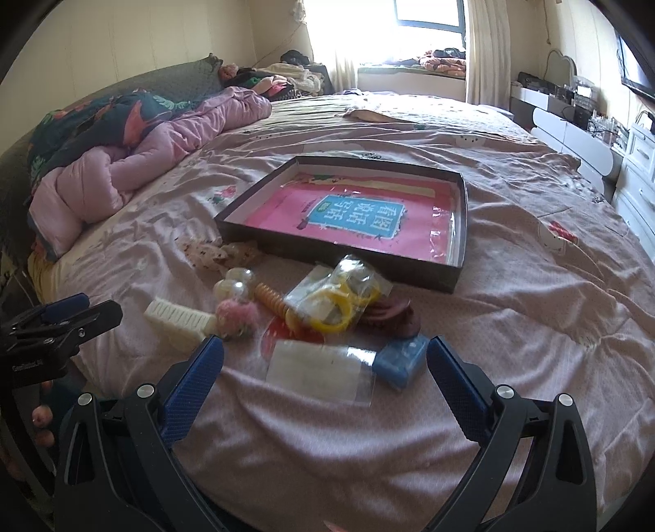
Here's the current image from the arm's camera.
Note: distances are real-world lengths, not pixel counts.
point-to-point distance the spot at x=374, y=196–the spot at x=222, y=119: 94.6 cm
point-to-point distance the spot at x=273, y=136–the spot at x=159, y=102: 53.2 cm
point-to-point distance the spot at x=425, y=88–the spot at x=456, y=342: 290.0 cm
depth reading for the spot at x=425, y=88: 204.1 cm
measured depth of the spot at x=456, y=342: 18.5 cm
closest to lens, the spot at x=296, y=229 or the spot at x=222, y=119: the spot at x=296, y=229
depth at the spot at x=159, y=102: 64.3 cm
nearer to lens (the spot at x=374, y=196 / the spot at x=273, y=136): the spot at x=374, y=196
